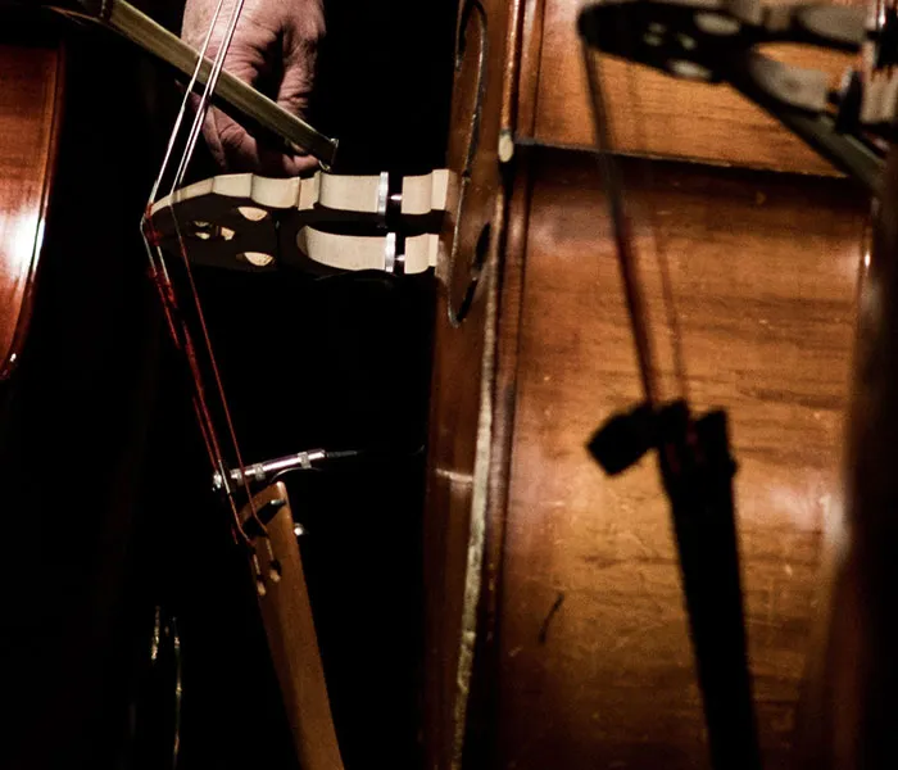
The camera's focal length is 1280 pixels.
camera depth of the bass bridge at pixel (312,221):
710 millimeters
the spot at (326,547) distance from lens:
926 millimeters
more remote of the spot at (643,525) and the spot at (66,597):
the spot at (66,597)
estimated depth of the spot at (565,54):
568 millimeters
est. distance the bass bridge at pixel (312,221) to the spot at (326,547):
300 millimeters
straight-line distance the spot at (643,525) to the spot at (565,54):
209 millimeters
